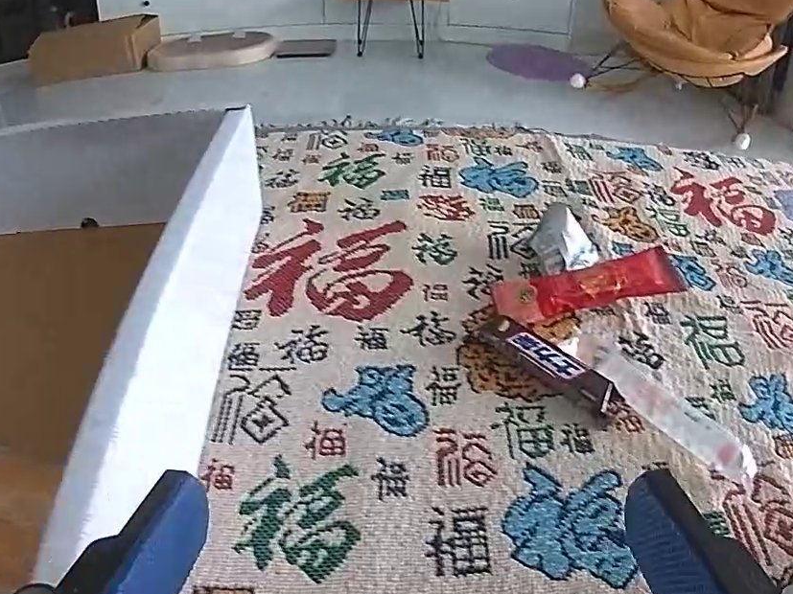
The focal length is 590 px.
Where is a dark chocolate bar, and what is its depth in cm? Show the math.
Location: (519, 343)
Edge pixels: (486, 321), (613, 407)
Apparent span = sqrt((613 - 486)^2 + (407 - 321)^2) = 153 px
True span: about 9.5 cm
Depth = focal length * true span / apparent span = 590 * 9.5 / 153 = 36.6 cm
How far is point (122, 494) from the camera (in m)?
0.193
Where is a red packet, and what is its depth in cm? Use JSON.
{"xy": [646, 274], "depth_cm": 39.2}
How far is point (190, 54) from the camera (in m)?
2.348
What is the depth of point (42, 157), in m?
0.412
